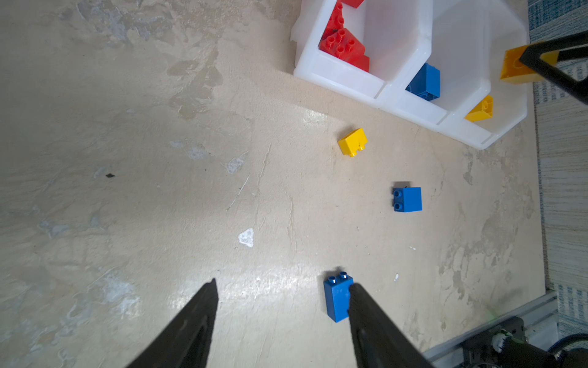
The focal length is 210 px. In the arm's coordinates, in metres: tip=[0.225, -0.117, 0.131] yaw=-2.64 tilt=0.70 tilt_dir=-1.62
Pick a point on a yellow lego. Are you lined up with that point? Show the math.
Yellow lego: pixel (352, 143)
Going straight down, the gripper lands at: (231, 246)
Offset right in the image ~ 0.139 m
Offset up in the image ~ 0.108 m
Image right, in the arm's axes = (cos(yaw), sin(yaw)) = (cos(-2.64), sin(-2.64)) = (-0.877, -0.481)
Image up, in the arm's axes = (-sin(yaw), cos(yaw)) = (0.481, -0.877)
Move = offset right * image right + offset up * image up = 0.139 * (-0.877, -0.481) + 0.108 * (0.481, -0.877) = (-0.070, -0.162) m
New position = tip + move = (0.225, -0.117) + (-0.070, -0.162) = (0.155, -0.279) m
Length of the move = sqrt((-0.070)**2 + (-0.162)**2) = 0.176 m
Lined up (within 0.02 m)? 0.176 >= 0.02, so no
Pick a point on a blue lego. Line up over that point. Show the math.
Blue lego: pixel (337, 295)
Going straight down, the gripper lands at: (231, 246)
Offset right in the image ~ 0.117 m
Offset up in the image ~ -0.057 m
Image right, in the arm's axes = (cos(yaw), sin(yaw)) = (cos(-2.64), sin(-2.64)) = (-0.877, -0.481)
Image up, in the arm's axes = (-sin(yaw), cos(yaw)) = (0.481, -0.877)
Move = offset right * image right + offset up * image up = 0.117 * (-0.877, -0.481) + (-0.057) * (0.481, -0.877) = (-0.130, -0.006) m
New position = tip + move = (0.225, -0.117) + (-0.130, -0.006) = (0.095, -0.123) m
Length of the move = sqrt((-0.130)**2 + (-0.006)**2) = 0.130 m
Lined up before the move (within 0.02 m)? 0.130 >= 0.02, so no
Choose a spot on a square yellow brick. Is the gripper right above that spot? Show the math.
Square yellow brick: pixel (480, 113)
Going straight down, the gripper lands at: (231, 246)
Offset right in the image ~ 0.380 m
Offset up in the image ~ 0.173 m
Image right, in the arm's axes = (cos(yaw), sin(yaw)) = (cos(-2.64), sin(-2.64)) = (-0.877, -0.481)
Image up, in the arm's axes = (-sin(yaw), cos(yaw)) = (0.481, -0.877)
Move = offset right * image right + offset up * image up = 0.380 * (-0.877, -0.481) + 0.173 * (0.481, -0.877) = (-0.250, -0.335) m
New position = tip + move = (0.225, -0.117) + (-0.250, -0.335) = (-0.025, -0.452) m
Length of the move = sqrt((-0.250)**2 + (-0.335)**2) = 0.418 m
Lined up (within 0.02 m)? 0.418 >= 0.02, so no
